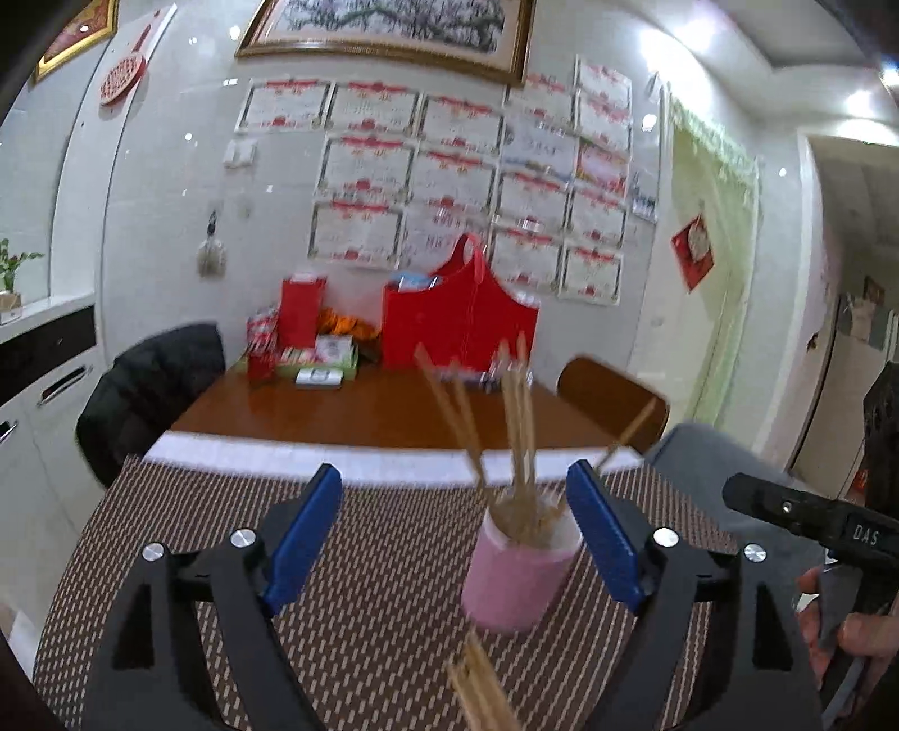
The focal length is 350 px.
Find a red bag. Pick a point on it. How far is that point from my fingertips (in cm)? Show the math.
Where the fingertips would meet: pixel (451, 466), depth ≈ 13.1 cm
Red bag: pixel (460, 318), depth ≈ 87.7 cm
Forward = object depth - fingertip depth = 87.7 - 13.1 = 74.6 cm
Right of the fingertips ≈ 2.2 cm
Down from the fingertips ≈ -18.1 cm
Total distance = √(forward² + right² + down²) = √(74.6² + 2.2² + (-18.1)²) = 76.8 cm
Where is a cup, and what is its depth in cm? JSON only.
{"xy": [513, 582], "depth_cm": 21.9}
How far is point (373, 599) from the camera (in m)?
0.261
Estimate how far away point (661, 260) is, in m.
1.326
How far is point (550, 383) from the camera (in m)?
1.265
